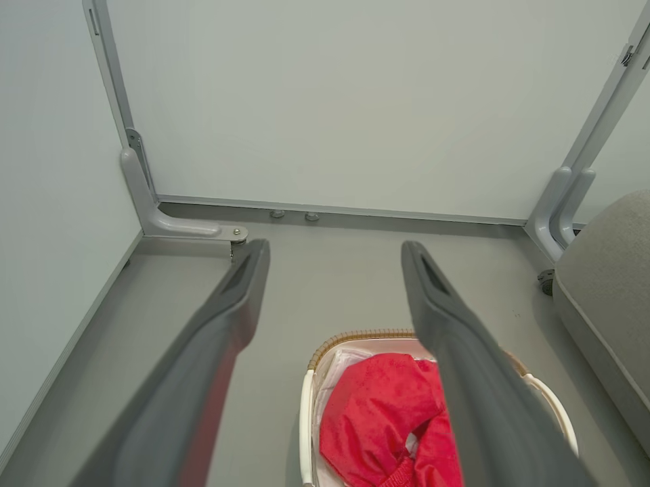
The estimated depth of the spot at pixel (261, 366) from the camera is 562 millimeters.
Measured from the camera, the spot at pixel (419, 267) is 92 millimeters away.
The distance from the camera to the spot at pixel (526, 39) is 577 millimeters.
The spot at pixel (164, 141) sits 676 millimeters from the camera.
The distance between the camera and the spot at pixel (598, 53) comes out to 595 millimeters.
From the look of it, the spot at pixel (302, 114) is 653 millimeters from the camera.
The spot at pixel (319, 196) appears at a camera distance of 777 millimeters.
